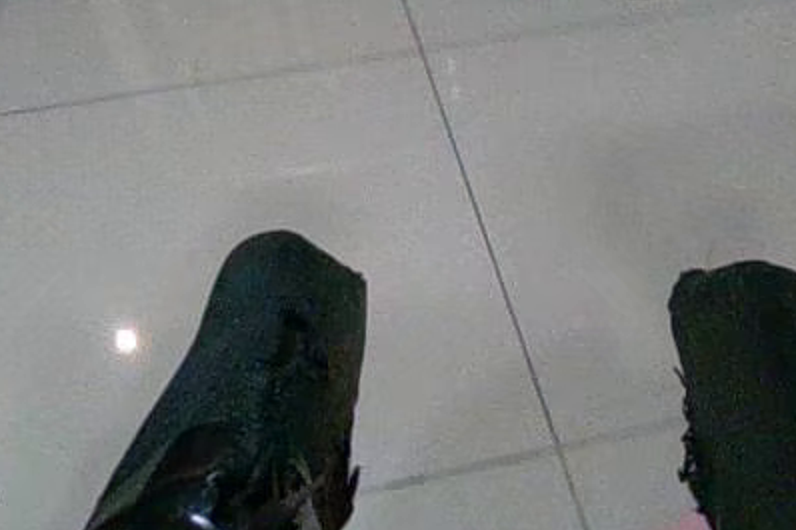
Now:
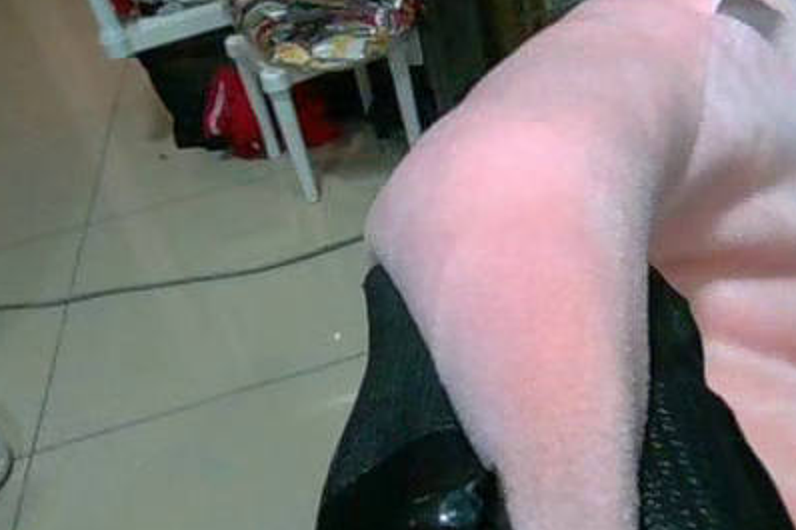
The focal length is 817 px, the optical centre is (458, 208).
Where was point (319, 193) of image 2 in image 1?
out of view
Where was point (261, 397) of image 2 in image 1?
[202, 95]
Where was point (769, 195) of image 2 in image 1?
out of view
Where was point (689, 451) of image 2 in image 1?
on the gripper
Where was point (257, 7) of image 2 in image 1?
out of view
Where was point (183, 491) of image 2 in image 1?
[110, 171]
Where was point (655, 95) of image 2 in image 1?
out of view
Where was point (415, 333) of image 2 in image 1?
on the gripper
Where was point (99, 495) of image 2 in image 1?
[21, 166]
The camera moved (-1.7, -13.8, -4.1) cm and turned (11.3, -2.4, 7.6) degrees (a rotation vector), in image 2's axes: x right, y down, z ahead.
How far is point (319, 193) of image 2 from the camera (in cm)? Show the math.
Match in image 1: out of view, so can't triangulate
Estimated depth ≈ 136.2 cm
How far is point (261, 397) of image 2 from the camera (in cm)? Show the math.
Match in image 1: (202, 95)
Lens distortion: small
Corrected for the turn = (202, 95) rotated by (-11.3, 2.4, -7.6) degrees = (238, 289)
Parallax in y = 289 − 397 = -108 px
Pixels from centre = 289 − 208 = 81 px
Depth = (focal length × move down − pixels from centre × move ahead) ÷ parallax = (817 × (-13.8) − 81 × (-4.1)) ÷ (-108) = (-11274.6 − (-332.1)) ÷ (-108) = -10942.5 ÷ (-108) = 101.3 cm
